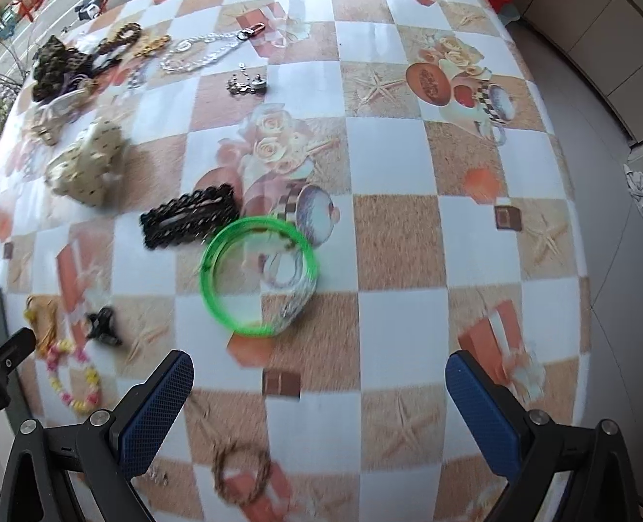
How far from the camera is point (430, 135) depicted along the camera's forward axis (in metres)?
0.211

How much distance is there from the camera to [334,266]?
0.198 meters

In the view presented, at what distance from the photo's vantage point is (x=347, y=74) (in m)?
0.221

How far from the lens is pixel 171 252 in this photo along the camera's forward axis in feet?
0.660

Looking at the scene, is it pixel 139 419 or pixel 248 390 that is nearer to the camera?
pixel 139 419

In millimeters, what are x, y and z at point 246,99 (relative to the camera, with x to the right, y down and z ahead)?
(-62, -135, 219)

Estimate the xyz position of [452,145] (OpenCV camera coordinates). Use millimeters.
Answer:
(104, -92, 209)

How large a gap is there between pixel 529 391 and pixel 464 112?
235 mm

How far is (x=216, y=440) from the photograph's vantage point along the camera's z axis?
181 millimetres

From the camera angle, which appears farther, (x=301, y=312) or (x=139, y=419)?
(x=301, y=312)

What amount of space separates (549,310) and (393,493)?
7.33 inches

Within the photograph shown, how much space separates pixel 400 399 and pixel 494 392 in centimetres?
12.1

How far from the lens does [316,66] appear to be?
22.3cm

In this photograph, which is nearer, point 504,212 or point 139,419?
point 139,419

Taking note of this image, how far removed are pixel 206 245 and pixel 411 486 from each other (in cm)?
23.8

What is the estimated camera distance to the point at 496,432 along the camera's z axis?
66 mm

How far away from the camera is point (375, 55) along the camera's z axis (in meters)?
0.224

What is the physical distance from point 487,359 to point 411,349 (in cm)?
6.2

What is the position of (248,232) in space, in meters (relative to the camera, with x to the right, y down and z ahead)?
(-0.050, -0.020, 0.202)

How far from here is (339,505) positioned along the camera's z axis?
0.563 ft

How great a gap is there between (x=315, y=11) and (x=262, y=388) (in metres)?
0.357
